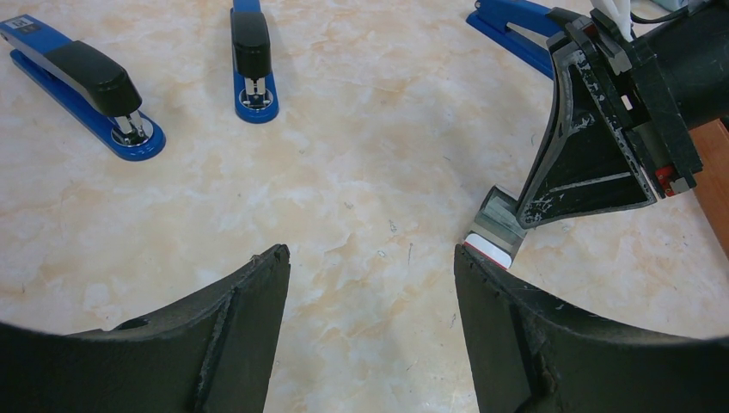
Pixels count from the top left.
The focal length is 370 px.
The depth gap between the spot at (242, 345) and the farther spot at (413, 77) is eleven inches.
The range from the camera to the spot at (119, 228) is ten inches.
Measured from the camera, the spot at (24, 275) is nine inches away.
